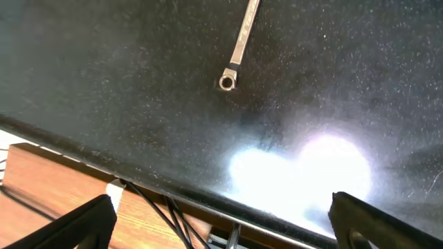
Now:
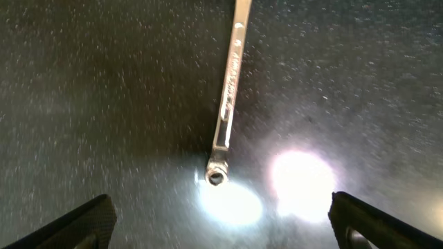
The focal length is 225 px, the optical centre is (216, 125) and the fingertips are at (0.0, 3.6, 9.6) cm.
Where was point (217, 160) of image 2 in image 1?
[230, 70]
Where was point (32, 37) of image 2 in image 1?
out of view
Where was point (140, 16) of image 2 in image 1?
out of view
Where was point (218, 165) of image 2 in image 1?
[230, 73]
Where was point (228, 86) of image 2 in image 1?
[247, 16]
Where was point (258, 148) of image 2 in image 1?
[264, 70]
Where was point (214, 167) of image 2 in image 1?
[226, 74]
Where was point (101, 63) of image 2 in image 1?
out of view
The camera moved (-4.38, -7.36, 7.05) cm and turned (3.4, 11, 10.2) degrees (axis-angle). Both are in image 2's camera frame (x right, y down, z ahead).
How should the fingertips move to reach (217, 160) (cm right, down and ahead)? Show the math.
Match in image 1: (230, 70)
Lens distortion: small
With the camera's turn undone = (230, 70) rotated by (-3.4, -11, -10.2) degrees = (178, 86)
Shift in y = 86 - 160 = -74 px
Pixels from centre = 86 - 125 = -39 px
Depth = (focal length × move down - pixels from centre × move ahead) / shift = (225 × (-7.36) - (-39) × 7.05) / (-74) = (-1656 - (-274.95)) / (-74) = -1381.05 / (-74) = 18.7 cm
Right of the camera = (x - centre x) × depth / focal length = (217 - 216) × 18.7 / 225 = 0.1 cm
Down from the camera = (y - centre y) × depth / focal length = (160 - 125) × 18.7 / 225 = 2.9 cm
Offset = (right, down, depth) - fingertips = (0.1, 2.9, 18.7) - (0.0, 3.6, 9.6) = (0.1, -0.7, 9.1) cm
Between the fingers? no
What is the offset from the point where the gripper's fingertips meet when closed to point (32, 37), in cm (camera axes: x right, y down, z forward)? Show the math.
Match in image 1: out of view, so can't triangulate
Depth ≈ 19.5 cm
Right of the camera ≈ -16.2 cm
Down from the camera ≈ -7.7 cm
Offset = (right, down, depth) - fingertips = (-16.2, -7.7, 19.5) - (0.0, 3.6, 9.6) = (-16.2, -11.3, 9.9) cm
Between the fingers? no
